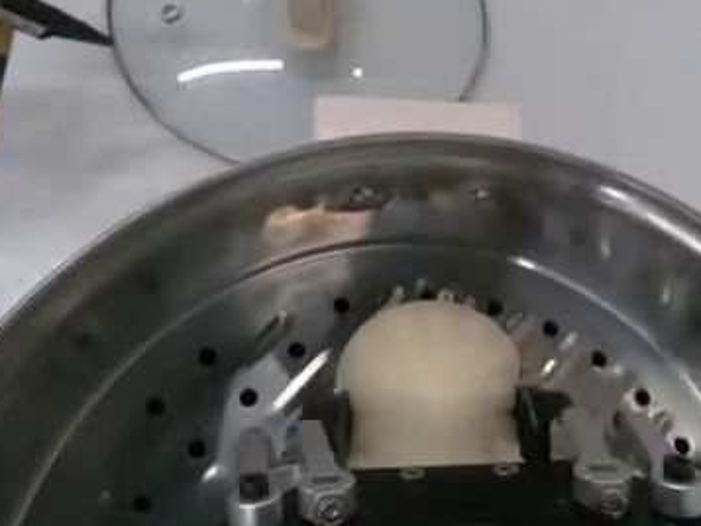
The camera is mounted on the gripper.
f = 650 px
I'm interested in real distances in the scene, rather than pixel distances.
Measure pixel 478,77 to pixel 635,385, straight line. Tell me briefly.

The distance separating pixel 478,77 and pixel 635,385 is roughly 275 mm.

How far away does pixel 478,77 sit from the point where this was shot? Tell me briefly.

The depth of pixel 478,77 is 453 mm.

Compare the depth of pixel 48,252 and pixel 648,328; which is closer to the camera? Use a full sentence.

Looking at pixel 48,252 and pixel 648,328, the camera sits closer to pixel 648,328.

Pixel 161,30 nearer to the lens than pixel 635,385?

No.

